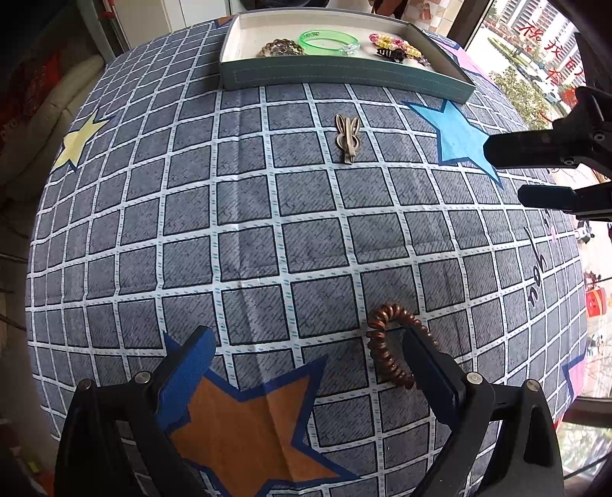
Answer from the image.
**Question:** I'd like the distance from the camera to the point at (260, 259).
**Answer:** The range from the camera to the point at (260, 259) is 0.143 metres.

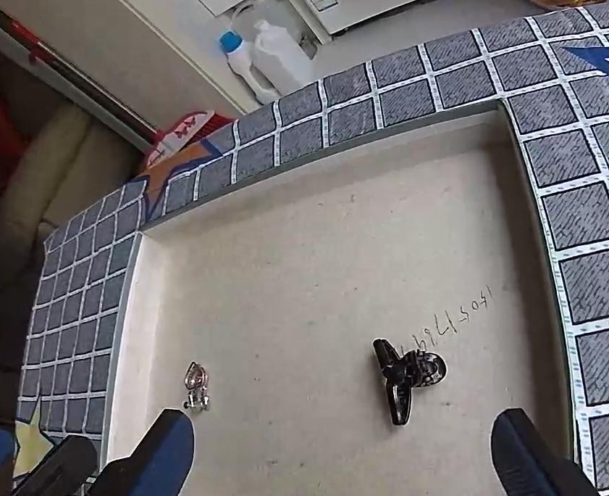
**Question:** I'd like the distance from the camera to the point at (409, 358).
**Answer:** The range from the camera to the point at (409, 358) is 0.197 metres.

